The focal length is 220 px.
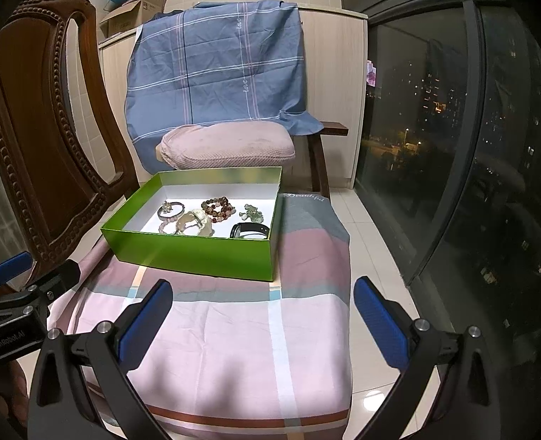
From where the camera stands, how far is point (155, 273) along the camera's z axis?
29.1 centimetres

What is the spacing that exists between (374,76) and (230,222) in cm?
112.8

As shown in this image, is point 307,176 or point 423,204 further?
point 307,176

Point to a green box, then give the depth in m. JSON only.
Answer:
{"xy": [194, 253], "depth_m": 0.262}

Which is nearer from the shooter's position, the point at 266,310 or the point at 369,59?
the point at 266,310

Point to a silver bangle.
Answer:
(171,209)

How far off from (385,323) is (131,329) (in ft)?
0.337

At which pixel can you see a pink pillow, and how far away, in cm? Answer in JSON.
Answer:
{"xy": [229, 142], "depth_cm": 52.9}

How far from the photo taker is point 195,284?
277mm

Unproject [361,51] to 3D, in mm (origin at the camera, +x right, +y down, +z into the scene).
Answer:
(493, -896, 824)

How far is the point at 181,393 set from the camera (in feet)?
0.510

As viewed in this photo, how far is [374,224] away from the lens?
3.471 feet

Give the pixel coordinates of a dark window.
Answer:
[480,147]

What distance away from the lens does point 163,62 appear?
2.621ft

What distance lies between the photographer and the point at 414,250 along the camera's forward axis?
0.737m

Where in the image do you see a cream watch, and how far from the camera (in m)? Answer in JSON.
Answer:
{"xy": [194, 223], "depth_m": 0.372}

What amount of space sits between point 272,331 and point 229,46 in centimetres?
115.1

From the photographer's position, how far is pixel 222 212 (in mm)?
395

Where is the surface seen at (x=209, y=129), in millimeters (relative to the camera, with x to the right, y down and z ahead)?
(-200, -300, 658)

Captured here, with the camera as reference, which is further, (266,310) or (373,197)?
(373,197)

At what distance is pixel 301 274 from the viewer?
283 mm

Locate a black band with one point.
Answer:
(250,227)

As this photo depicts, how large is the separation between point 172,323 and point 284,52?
3.727 ft
